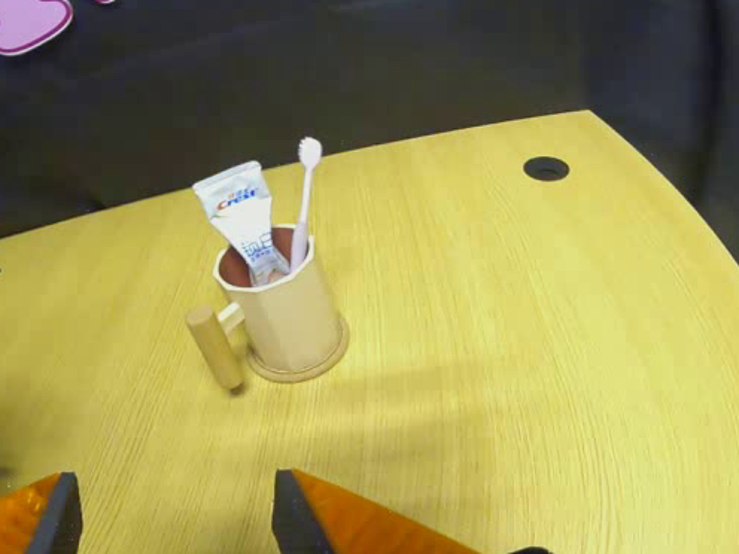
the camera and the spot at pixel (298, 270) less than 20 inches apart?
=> yep
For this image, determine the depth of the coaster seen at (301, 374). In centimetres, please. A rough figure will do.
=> 38 centimetres, roughly.
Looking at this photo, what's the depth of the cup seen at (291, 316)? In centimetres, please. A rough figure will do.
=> The camera is 35 centimetres from the cup seen at (291, 316).
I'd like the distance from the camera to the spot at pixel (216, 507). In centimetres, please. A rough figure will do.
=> Looks like 29 centimetres.
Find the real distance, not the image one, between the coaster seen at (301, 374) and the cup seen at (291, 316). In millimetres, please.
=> 65 millimetres or so.
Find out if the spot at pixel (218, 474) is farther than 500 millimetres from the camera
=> nope
